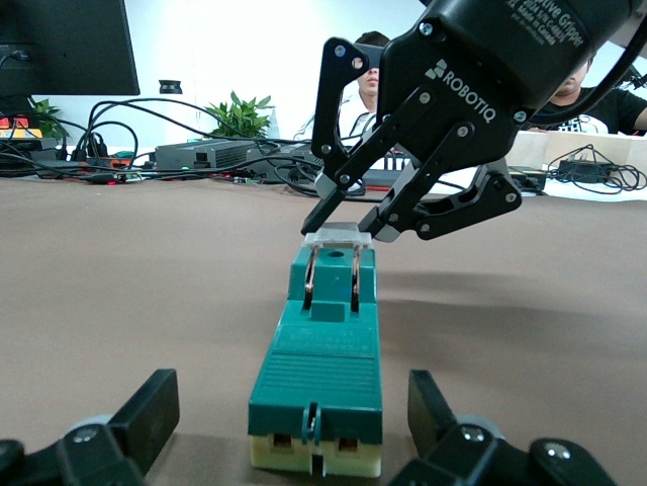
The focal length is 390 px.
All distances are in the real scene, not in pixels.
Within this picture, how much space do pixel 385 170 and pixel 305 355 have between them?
22.03 inches

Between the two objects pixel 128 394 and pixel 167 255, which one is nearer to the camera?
pixel 128 394

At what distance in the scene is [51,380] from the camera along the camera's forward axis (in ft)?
0.579

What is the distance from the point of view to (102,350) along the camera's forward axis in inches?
7.83

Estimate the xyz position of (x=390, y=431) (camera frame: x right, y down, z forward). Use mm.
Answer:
(25, 72, 152)

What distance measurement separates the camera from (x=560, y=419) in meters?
0.159

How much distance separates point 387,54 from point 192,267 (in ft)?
0.687

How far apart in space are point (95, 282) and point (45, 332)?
0.068m

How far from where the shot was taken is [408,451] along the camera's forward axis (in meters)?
0.143

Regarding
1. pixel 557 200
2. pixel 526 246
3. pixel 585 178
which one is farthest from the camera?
pixel 585 178

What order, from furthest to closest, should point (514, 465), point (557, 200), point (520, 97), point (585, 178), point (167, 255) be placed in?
point (585, 178)
point (557, 200)
point (167, 255)
point (520, 97)
point (514, 465)

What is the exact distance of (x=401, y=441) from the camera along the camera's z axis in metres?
0.147

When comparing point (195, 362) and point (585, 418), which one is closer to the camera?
point (585, 418)

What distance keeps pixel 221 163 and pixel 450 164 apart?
1.927ft

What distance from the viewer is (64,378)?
0.177 metres

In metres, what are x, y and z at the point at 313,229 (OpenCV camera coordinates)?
(-0.008, -0.011, 0.240)

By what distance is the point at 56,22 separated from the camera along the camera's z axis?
2.451ft

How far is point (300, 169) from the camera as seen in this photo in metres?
0.652

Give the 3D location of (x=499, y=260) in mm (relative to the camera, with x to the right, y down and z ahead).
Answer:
(149, 11, 336)

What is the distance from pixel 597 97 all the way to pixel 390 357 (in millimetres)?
177

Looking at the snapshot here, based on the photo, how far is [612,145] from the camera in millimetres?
802

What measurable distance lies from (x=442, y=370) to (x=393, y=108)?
0.134 metres

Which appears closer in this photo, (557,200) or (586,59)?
(586,59)
